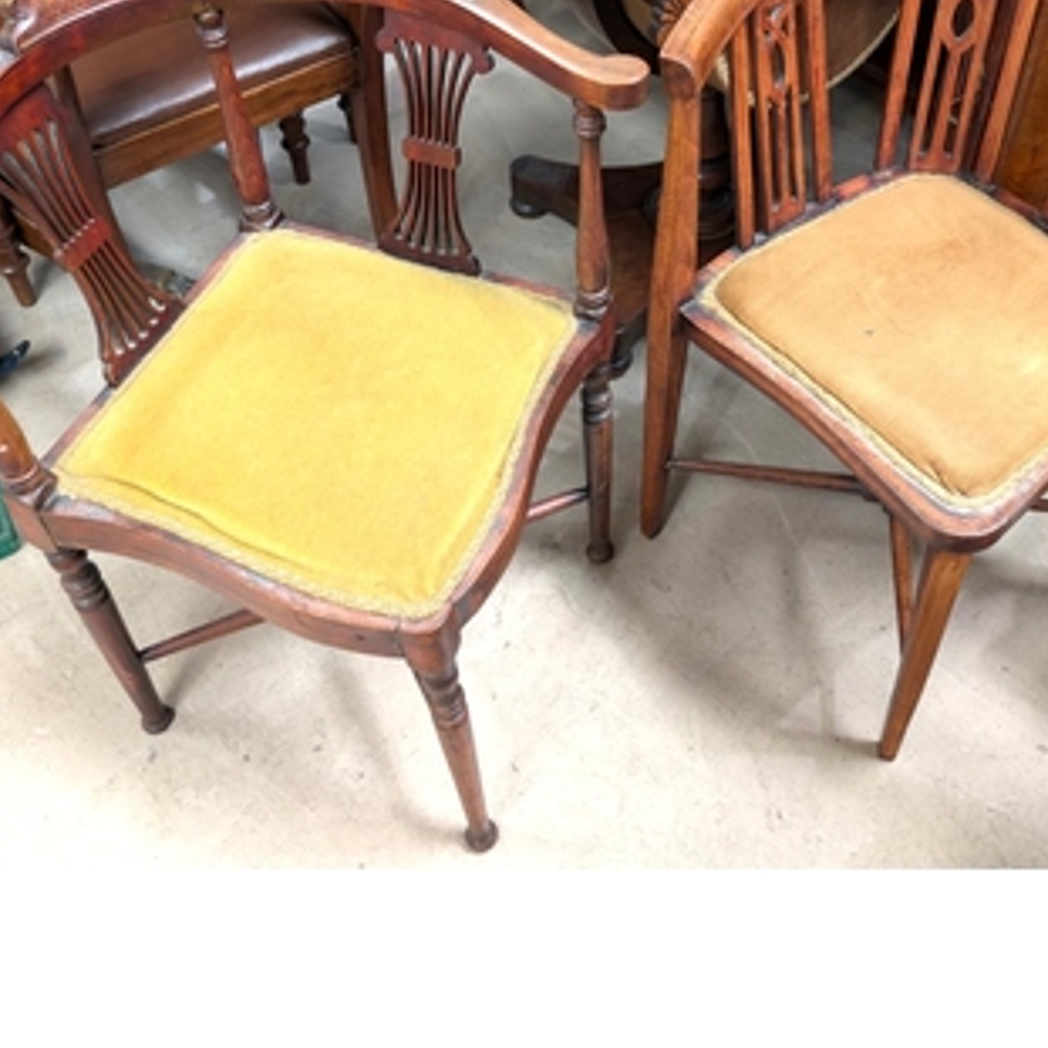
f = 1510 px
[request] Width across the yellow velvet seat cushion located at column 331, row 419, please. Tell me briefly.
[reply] About 0.47 metres across.
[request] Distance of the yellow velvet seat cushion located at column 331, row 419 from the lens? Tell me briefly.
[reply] That's 1.43 metres.
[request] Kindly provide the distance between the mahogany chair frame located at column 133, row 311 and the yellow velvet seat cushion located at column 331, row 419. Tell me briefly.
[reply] Straight line: 0.25 metres.
